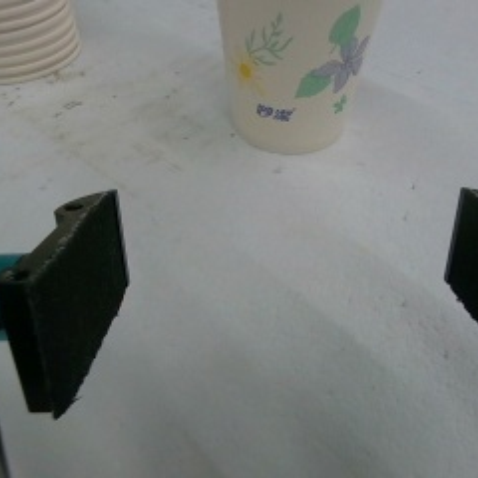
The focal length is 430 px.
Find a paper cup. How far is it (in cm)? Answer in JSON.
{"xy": [295, 40], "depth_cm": 14.8}
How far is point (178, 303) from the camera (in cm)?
13.6
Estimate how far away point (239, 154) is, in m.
0.19
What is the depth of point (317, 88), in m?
0.16
